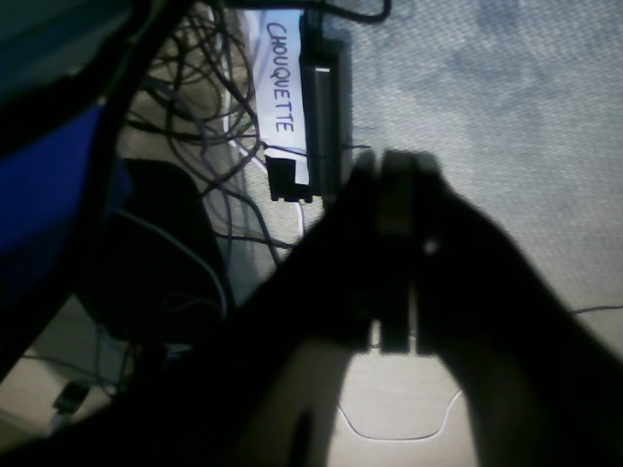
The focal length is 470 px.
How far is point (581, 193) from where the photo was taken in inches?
21.86

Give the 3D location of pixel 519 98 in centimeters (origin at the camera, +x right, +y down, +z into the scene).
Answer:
(24.0, -15.6, 50.3)

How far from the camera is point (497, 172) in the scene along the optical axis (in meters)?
0.563

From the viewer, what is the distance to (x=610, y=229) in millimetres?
579

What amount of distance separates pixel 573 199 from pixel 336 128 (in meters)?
0.321

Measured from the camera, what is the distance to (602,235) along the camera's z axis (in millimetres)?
587

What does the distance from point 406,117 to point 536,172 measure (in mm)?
183

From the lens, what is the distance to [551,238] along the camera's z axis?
605 millimetres

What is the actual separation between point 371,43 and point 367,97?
63 mm

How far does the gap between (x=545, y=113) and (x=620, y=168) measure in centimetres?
12.9

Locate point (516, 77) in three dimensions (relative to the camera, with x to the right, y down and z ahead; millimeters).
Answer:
(230, -176, 489)

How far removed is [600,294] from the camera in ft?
2.123

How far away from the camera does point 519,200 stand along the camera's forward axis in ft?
1.905

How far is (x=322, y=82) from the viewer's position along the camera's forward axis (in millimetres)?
532

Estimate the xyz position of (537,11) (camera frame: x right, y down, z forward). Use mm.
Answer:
(235, -232, 446)

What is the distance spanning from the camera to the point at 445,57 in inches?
19.47

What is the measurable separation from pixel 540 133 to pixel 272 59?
0.323 meters

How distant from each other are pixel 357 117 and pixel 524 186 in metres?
0.233
